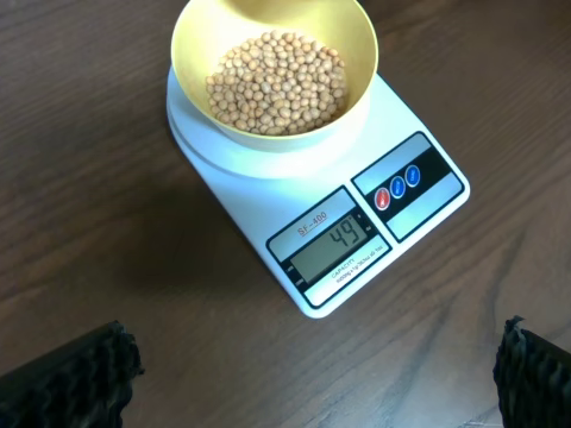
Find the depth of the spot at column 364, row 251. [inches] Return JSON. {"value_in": 10.0}
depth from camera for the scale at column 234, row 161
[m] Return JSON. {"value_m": 0.255}
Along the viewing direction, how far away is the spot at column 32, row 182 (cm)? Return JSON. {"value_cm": 29.1}
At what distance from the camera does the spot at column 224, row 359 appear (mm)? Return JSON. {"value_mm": 252}
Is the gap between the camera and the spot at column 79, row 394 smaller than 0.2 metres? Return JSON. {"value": true}
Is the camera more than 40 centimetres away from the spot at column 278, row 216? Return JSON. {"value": false}
